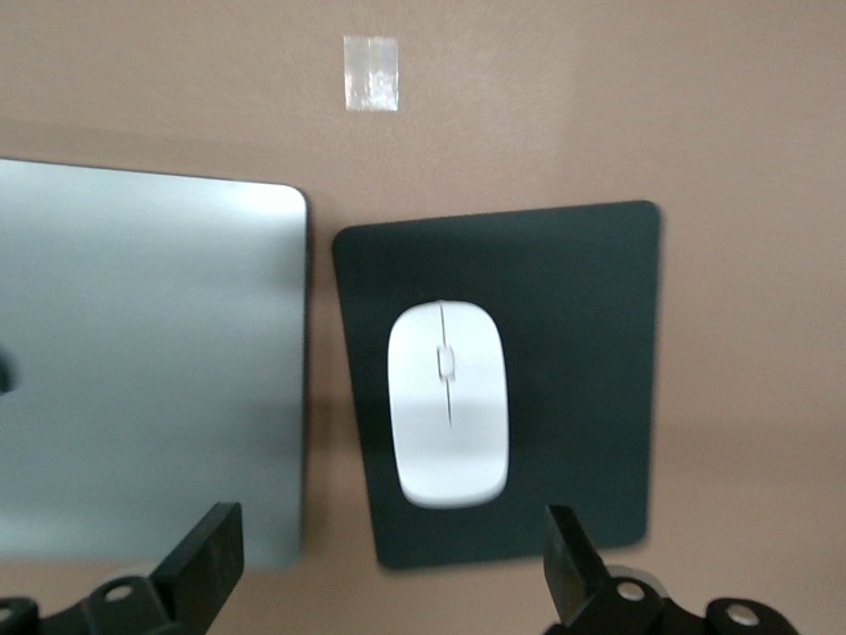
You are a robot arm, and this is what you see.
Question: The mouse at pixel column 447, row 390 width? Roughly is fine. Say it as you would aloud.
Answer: Six centimetres

